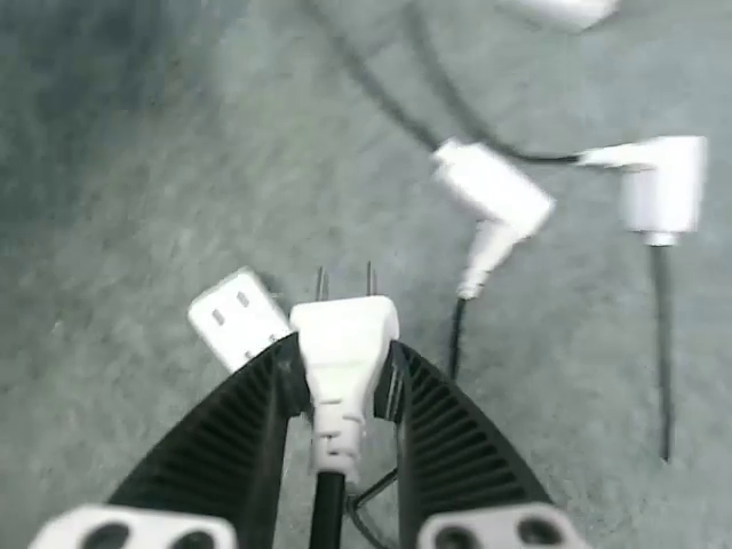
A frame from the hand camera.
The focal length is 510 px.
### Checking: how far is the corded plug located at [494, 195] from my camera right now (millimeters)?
233 mm.

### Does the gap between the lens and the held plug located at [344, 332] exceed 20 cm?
No.

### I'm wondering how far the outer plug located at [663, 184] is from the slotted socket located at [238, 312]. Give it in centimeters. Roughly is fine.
22 cm.

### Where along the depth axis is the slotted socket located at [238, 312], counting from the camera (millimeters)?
222 mm.

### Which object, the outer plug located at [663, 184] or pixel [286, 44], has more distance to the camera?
The outer plug located at [663, 184].

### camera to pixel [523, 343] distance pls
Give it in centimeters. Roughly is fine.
27 cm.

